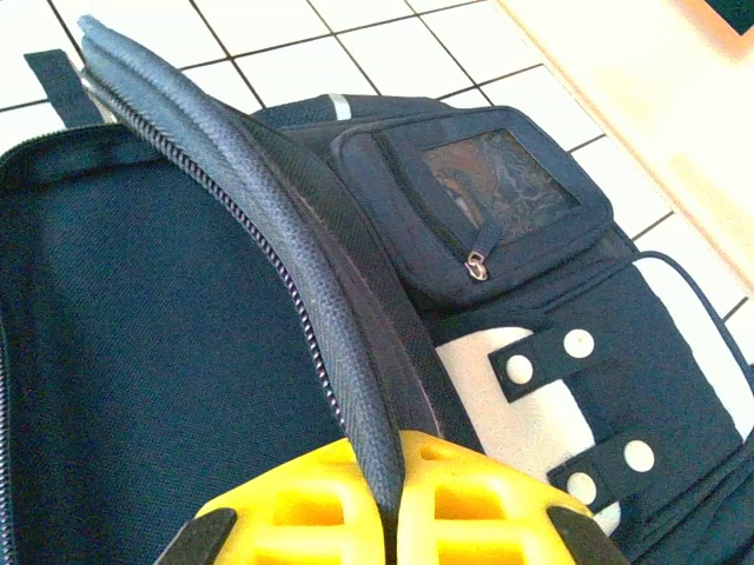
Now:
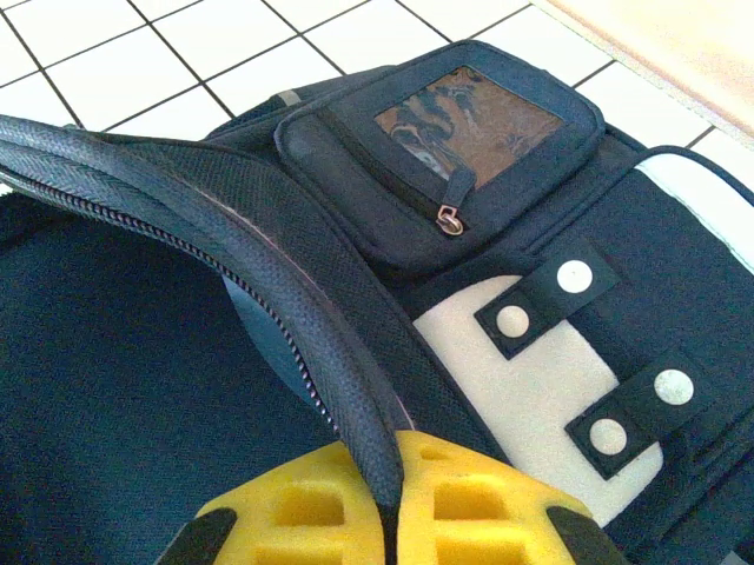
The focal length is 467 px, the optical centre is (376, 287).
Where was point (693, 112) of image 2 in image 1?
[659, 197]
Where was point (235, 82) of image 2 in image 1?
[264, 66]
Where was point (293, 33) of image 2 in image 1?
[327, 31]
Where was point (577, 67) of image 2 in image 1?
[575, 134]
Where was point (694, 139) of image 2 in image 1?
[658, 221]
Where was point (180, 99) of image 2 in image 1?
[207, 69]
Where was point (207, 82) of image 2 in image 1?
[236, 59]
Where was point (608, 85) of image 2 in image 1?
[598, 156]
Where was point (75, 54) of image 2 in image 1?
out of view
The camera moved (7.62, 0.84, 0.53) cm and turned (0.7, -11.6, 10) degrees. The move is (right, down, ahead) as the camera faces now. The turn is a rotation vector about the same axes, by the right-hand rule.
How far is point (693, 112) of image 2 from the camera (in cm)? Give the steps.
In image 1: (659, 197)
Lens distortion: small
Corrected for the turn = (659, 197) rotated by (-0.7, 11.6, -10) degrees = (782, 125)
Disparity in x = 782 - 693 = 89 px
Pixels from centre = 782 - 376 = 406 px
Depth = (focal length × move right - pixels from centre × move ahead) / disparity = (467 × 7.62 - 406 × 0.53) / 89 = (3558.54 - 215.18) / 89 = 3343.36 / 89 = 37.6 cm
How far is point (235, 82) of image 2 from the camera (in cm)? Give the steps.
In image 1: (264, 66)
Lens distortion: small
Corrected for the turn = (264, 66) rotated by (-0.7, 11.6, -10) degrees = (326, 94)
Disparity in x = 326 - 235 = 91 px
Pixels from centre = 326 - 376 = -50 px
Depth = (focal length × move right - pixels from centre × move ahead) / disparity = (467 × 7.62 - (-50) × 0.53) / 91 = (3558.54 - (-26.5)) / 91 = 3585.04 / 91 = 39.4 cm
